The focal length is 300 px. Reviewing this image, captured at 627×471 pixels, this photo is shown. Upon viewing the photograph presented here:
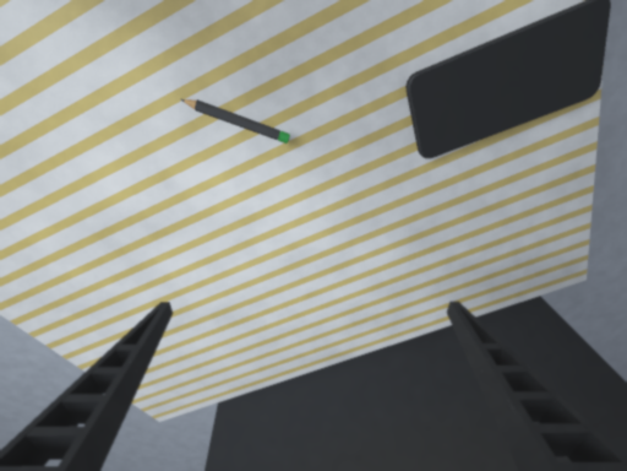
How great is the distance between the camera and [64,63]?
0.764ft

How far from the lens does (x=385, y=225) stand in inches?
13.01

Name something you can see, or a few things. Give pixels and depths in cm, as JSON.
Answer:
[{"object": "phone", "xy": [510, 79], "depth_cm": 25.3}, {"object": "pencil", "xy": [238, 120], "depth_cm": 25.5}]

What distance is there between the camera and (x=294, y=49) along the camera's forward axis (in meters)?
0.24

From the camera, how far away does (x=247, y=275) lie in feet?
1.16

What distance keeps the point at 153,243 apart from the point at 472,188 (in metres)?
0.34

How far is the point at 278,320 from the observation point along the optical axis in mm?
398

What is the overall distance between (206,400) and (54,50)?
0.47 metres

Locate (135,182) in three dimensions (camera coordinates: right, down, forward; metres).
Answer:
(-0.167, -0.050, 0.286)

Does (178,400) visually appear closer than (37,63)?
No

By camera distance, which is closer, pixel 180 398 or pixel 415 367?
pixel 180 398

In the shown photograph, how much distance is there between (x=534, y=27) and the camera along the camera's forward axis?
234 mm

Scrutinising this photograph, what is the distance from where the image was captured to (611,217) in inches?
47.13

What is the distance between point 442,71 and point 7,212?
41.7 centimetres

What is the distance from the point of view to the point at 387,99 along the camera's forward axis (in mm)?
263

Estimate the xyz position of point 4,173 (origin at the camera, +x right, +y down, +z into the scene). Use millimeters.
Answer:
(-278, -56, 274)

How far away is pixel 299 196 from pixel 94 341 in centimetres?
33.4

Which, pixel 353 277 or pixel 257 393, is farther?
pixel 257 393
